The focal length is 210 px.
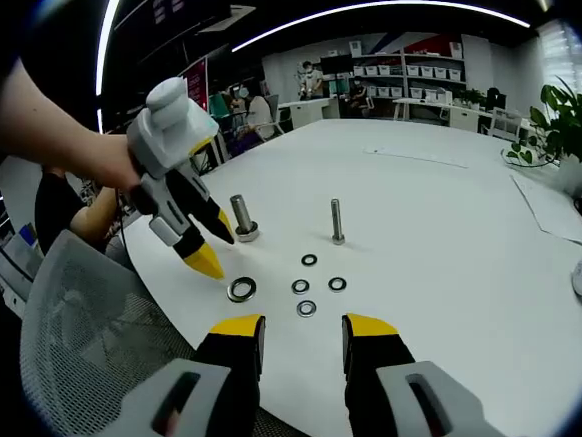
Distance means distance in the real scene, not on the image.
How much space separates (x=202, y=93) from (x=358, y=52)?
5.346 metres

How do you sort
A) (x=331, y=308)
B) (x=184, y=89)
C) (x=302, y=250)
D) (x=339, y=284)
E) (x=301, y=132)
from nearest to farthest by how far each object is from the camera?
(x=184, y=89) < (x=331, y=308) < (x=339, y=284) < (x=302, y=250) < (x=301, y=132)

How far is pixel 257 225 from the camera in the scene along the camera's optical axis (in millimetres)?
311

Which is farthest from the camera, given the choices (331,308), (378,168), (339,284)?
(378,168)

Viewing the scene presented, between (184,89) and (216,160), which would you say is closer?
(184,89)

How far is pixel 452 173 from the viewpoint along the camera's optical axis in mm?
368

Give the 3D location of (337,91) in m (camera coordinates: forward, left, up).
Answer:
(3.551, -0.905, 2.519)

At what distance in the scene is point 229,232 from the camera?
0.869 ft

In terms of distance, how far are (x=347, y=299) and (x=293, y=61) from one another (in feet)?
20.753

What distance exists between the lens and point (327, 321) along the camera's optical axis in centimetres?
18.0

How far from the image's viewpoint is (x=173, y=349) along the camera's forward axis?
0.576ft

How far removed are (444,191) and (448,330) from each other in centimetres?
28.0

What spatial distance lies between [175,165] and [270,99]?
2532 millimetres

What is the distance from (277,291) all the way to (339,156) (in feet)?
1.417

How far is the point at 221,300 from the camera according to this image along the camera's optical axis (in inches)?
8.78

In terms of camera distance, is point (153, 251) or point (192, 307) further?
point (153, 251)

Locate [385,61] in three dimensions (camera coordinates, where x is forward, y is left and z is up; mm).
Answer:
(3616, -2232, 3788)

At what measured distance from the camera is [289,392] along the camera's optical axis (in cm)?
12.7

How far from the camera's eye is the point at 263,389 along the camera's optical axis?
13.2cm

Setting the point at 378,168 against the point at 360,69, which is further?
the point at 360,69

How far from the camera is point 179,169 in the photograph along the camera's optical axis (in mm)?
209

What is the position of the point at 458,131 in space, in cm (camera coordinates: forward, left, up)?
(68.3, -77.3, 41.2)

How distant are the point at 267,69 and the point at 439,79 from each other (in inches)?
185.26
